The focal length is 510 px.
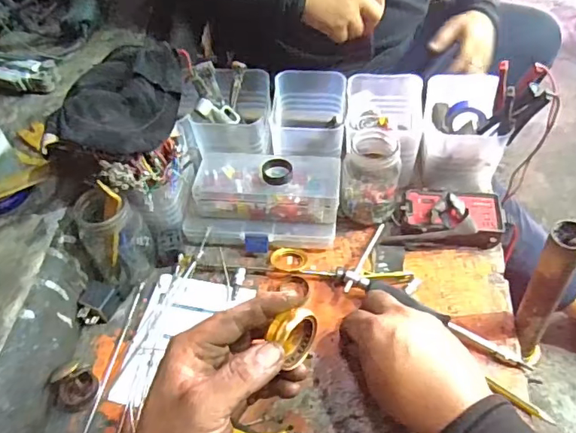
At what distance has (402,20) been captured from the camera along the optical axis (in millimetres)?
845

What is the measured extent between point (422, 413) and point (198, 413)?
0.597 ft

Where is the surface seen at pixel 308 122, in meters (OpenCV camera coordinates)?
(0.026, -0.122, 0.661)

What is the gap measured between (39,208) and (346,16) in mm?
432

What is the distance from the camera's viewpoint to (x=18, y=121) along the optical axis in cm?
60.7

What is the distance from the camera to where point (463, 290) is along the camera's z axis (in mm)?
532

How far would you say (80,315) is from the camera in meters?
0.524

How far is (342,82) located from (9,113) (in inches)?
16.10

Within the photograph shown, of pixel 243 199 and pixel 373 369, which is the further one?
pixel 243 199

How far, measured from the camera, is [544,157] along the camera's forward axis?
51.90 inches

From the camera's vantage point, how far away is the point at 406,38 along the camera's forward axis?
867 millimetres

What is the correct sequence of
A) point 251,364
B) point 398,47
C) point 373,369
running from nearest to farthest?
point 251,364
point 373,369
point 398,47

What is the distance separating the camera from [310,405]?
0.470 m

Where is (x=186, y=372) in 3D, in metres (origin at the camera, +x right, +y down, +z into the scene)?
(-0.069, 0.105, 0.343)

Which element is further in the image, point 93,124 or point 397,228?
point 397,228

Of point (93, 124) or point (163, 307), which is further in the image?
point (163, 307)

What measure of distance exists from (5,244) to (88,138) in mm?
147

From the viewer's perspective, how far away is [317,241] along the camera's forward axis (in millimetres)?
571

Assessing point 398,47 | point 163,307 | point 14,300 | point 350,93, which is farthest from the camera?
point 398,47

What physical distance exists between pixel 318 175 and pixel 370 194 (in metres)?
0.069

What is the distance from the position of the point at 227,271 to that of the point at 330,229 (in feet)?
0.405

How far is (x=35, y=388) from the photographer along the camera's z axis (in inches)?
18.07

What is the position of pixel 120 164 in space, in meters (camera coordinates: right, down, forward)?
(-0.162, -0.051, 0.493)
